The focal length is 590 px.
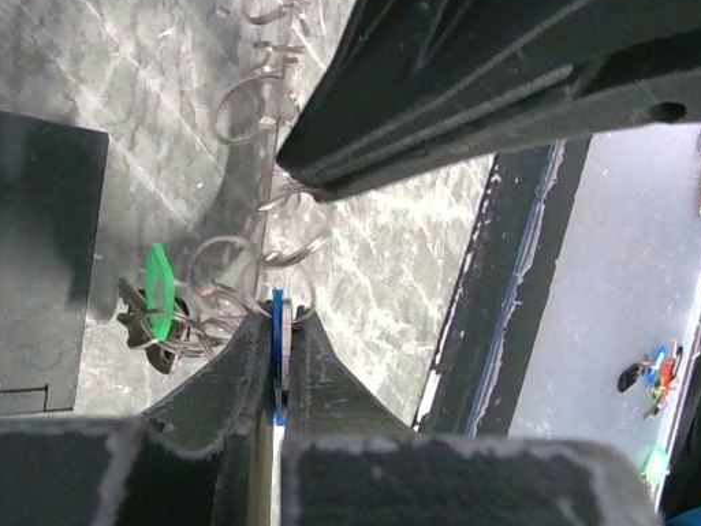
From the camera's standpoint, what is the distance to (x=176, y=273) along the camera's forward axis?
25.3cm

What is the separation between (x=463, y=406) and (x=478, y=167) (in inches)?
6.64

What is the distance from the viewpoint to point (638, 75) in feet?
0.39

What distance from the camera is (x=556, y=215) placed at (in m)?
0.48

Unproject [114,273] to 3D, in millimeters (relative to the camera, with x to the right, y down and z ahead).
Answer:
(-96, 4, 233)

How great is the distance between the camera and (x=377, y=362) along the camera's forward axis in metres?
0.36

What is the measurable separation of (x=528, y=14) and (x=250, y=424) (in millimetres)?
92

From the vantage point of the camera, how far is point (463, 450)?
34 mm

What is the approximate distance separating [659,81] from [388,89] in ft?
0.17

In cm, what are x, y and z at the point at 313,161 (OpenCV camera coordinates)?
(-0.9, -2.3, 13.4)

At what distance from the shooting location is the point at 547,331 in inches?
19.48

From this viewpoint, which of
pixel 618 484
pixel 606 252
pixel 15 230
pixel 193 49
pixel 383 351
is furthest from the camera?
pixel 606 252

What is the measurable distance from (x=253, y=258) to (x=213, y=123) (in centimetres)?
6.5

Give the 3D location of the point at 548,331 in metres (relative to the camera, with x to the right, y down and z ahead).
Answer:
(0.162, 0.056, 0.497)

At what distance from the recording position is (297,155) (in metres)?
0.14

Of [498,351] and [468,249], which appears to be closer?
[468,249]

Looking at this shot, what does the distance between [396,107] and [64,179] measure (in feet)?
0.41

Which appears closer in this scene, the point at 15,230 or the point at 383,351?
the point at 15,230

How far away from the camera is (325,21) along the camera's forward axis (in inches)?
11.36

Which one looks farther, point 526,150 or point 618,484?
point 526,150

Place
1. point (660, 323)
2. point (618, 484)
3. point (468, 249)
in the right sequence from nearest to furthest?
1. point (618, 484)
2. point (468, 249)
3. point (660, 323)

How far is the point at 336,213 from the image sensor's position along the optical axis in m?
0.31

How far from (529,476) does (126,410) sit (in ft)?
0.80
